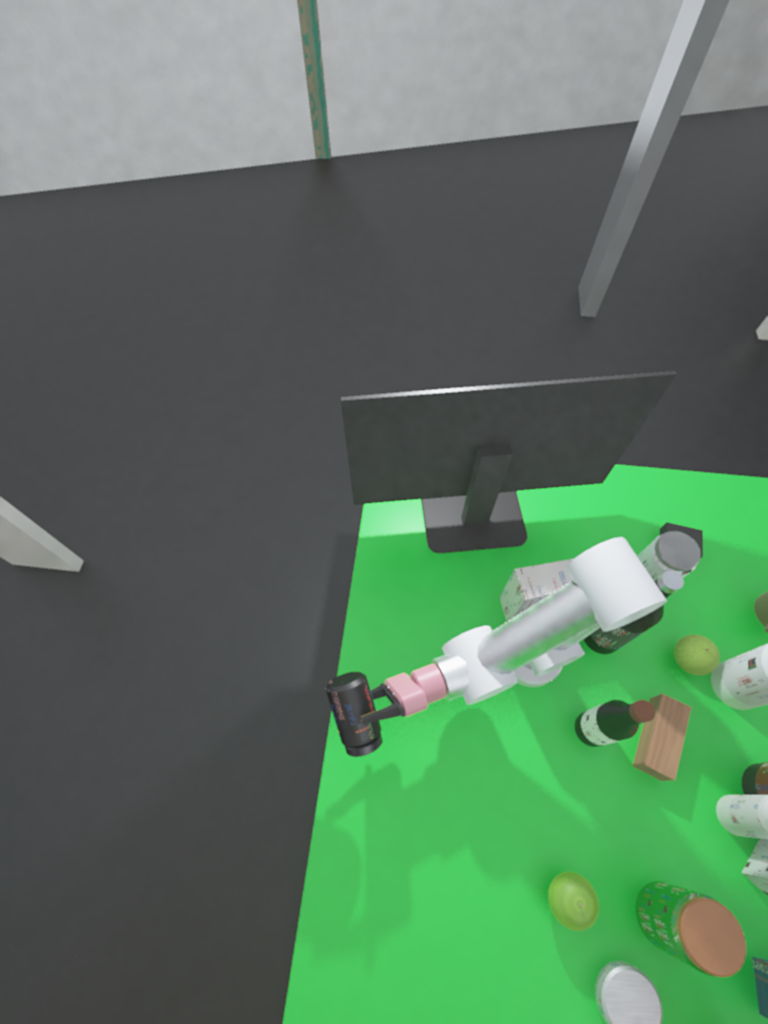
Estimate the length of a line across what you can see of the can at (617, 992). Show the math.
Real size ≈ 8.7 cm
Edge pixels: (595, 992), (657, 992)
Size in pixels = 657 − 595 = 62 px
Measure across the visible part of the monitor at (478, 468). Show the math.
Real size ≈ 51.7 cm
Edge pixels: (351, 478), (620, 457)
Size in pixels = √((620 − 351)² + (478 − 457)²) = 270 px
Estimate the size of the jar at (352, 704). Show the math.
Real size ≈ 12.1 cm
Edge pixels: (343, 674), (367, 754)
Size in pixels = √((367 − 343)² + (754 − 674)²) = 84 px
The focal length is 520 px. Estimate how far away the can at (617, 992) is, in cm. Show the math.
Depth = focal length × real size / size in pixels = 520 × 8.7 / 62 = 73.0 cm
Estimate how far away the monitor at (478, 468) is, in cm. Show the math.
Depth = focal length × real size / size in pixels = 520 × 51.7 / 270 = 99.6 cm
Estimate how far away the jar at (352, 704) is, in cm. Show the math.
Depth = focal length × real size / size in pixels = 520 × 12.1 / 84 = 74.9 cm
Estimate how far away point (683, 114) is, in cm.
316.5
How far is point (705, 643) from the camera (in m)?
0.964
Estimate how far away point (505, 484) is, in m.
1.054
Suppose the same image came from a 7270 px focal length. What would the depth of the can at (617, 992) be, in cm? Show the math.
Depth = focal length × real size / size in pixels = 7270 × 8.7 / 62 = 1020.1 cm
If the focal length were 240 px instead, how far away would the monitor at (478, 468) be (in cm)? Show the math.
Depth = focal length × real size / size in pixels = 240 × 51.7 / 270 = 46.0 cm
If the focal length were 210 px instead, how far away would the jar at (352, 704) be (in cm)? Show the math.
Depth = focal length × real size / size in pixels = 210 × 12.1 / 84 = 30.2 cm
